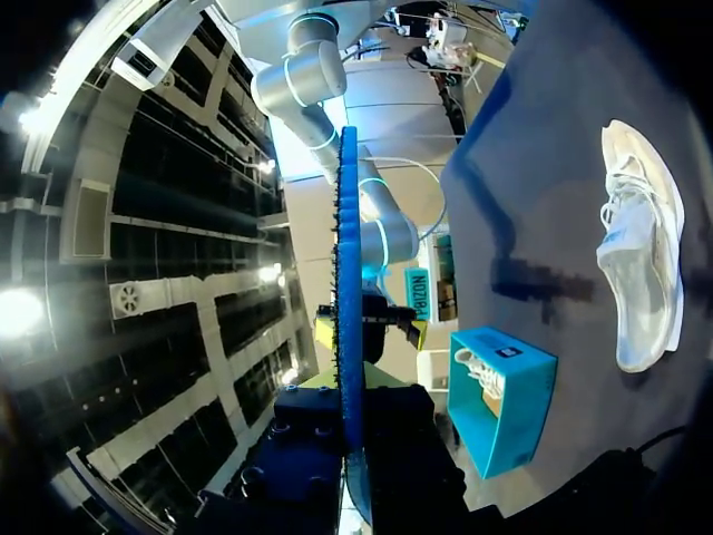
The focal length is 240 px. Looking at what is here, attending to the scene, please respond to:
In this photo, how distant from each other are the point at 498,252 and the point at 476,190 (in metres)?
0.222

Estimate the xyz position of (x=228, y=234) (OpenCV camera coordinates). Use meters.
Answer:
(-3.053, -0.937, 5.108)

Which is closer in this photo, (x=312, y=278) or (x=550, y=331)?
(x=550, y=331)

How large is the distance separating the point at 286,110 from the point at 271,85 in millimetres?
68

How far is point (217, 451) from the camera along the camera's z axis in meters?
3.563

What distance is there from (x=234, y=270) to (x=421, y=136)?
5.101 metres

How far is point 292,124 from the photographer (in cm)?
41.8

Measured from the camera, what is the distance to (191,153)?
375.5 cm

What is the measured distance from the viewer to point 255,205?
6044 millimetres

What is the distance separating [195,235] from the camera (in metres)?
4.138

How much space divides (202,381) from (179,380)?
0.608 meters

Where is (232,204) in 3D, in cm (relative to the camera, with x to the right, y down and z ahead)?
(-307.2, -172.5, 518.7)

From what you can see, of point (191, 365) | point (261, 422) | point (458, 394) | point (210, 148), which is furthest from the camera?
point (261, 422)

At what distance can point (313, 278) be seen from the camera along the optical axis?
7.876 ft

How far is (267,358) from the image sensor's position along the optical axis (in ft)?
20.517

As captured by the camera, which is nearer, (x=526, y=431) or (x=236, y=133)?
(x=526, y=431)

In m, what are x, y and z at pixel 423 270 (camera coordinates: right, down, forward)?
(0.529, -0.022, 1.746)

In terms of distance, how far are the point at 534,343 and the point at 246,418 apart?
6.649 meters

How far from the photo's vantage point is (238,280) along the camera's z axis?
5.458 m

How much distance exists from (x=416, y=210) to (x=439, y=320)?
41.74 inches

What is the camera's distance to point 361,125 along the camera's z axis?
2.065 meters

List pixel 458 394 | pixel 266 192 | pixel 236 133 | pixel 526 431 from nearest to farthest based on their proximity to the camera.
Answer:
pixel 526 431 < pixel 458 394 < pixel 236 133 < pixel 266 192

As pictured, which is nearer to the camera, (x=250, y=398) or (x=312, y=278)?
(x=312, y=278)
